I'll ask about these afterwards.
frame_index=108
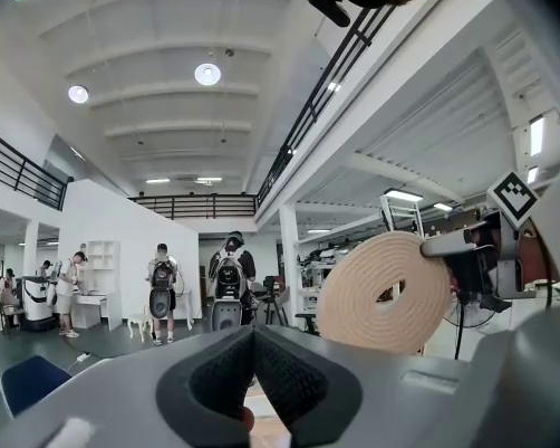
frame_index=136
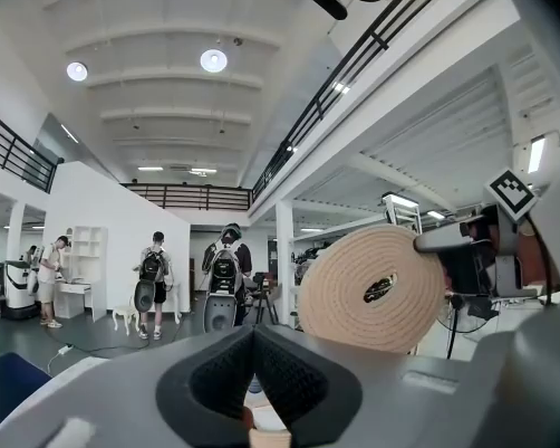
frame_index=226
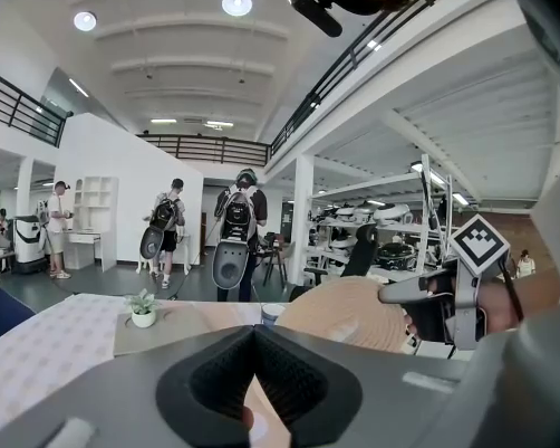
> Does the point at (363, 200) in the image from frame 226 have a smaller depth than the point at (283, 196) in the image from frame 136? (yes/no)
Yes.
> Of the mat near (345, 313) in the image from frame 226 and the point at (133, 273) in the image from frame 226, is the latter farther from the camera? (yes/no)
Yes.
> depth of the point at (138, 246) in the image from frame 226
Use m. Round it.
About 2.8 m.
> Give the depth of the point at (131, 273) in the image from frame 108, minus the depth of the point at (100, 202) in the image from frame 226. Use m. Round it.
0.4 m.
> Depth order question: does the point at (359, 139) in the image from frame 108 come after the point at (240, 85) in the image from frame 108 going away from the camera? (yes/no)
No.
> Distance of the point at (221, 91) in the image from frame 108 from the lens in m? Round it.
About 4.2 m.
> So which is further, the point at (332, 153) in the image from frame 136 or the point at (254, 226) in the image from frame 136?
The point at (254, 226) in the image from frame 136.
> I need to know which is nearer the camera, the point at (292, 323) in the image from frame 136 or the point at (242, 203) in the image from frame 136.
The point at (292, 323) in the image from frame 136.
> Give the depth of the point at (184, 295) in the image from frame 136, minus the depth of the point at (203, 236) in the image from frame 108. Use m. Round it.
-2.3 m.
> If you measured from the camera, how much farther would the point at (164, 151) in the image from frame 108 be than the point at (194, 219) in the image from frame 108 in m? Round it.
About 0.8 m.
